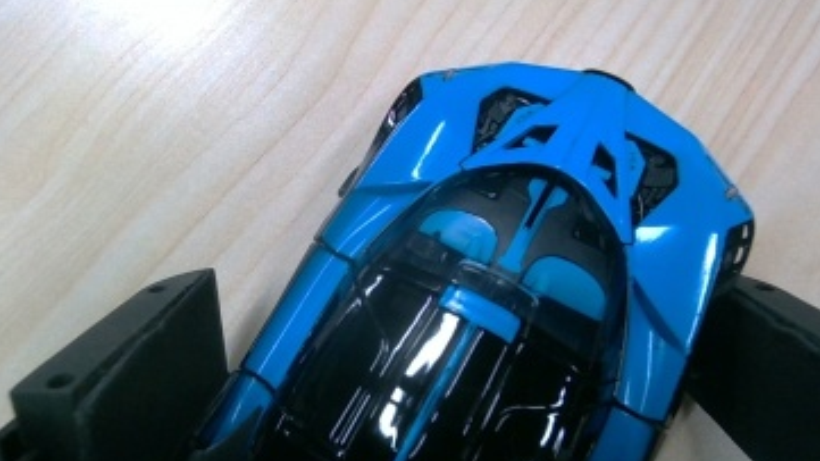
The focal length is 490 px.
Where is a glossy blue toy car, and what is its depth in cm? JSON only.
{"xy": [453, 391], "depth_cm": 6.9}
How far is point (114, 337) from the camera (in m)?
0.065
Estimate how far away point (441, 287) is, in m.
0.072
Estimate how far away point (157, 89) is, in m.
0.129
